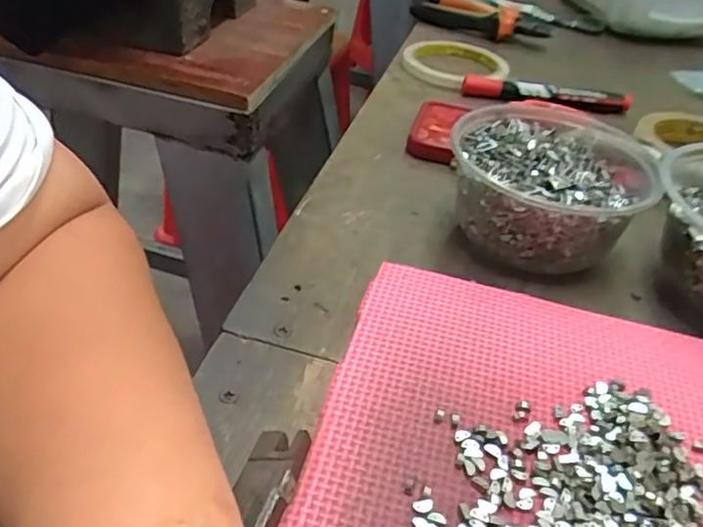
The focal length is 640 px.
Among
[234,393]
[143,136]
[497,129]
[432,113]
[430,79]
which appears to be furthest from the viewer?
[143,136]

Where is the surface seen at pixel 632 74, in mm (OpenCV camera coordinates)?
(299, -201, 677)

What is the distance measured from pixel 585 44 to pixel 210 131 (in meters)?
0.422

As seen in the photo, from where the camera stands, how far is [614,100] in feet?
1.782

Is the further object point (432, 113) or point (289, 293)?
point (432, 113)

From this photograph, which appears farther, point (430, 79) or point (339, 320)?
point (430, 79)

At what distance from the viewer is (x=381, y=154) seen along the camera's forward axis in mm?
444

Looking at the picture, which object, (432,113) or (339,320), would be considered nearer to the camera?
(339,320)

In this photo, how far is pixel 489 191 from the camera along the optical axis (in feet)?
1.069

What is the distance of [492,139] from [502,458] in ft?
0.615

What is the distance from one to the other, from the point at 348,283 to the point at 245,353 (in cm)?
7.1

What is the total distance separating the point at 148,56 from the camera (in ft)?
2.001

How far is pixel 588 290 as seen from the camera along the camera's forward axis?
1.171ft

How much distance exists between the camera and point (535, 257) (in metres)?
0.338

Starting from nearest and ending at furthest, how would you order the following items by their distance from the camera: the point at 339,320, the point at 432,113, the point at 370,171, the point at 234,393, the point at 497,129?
1. the point at 234,393
2. the point at 339,320
3. the point at 497,129
4. the point at 370,171
5. the point at 432,113

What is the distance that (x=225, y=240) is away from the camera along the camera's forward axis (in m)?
0.682

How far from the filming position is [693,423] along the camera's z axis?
26.3cm

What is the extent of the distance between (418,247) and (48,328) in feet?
0.728

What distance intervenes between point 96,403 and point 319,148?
738mm

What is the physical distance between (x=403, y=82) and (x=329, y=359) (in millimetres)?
339

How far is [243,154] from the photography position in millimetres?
627

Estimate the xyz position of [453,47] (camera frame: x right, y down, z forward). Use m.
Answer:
(0.100, -0.211, 0.621)

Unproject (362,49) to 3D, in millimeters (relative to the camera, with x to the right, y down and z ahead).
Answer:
(36, -676, 2005)
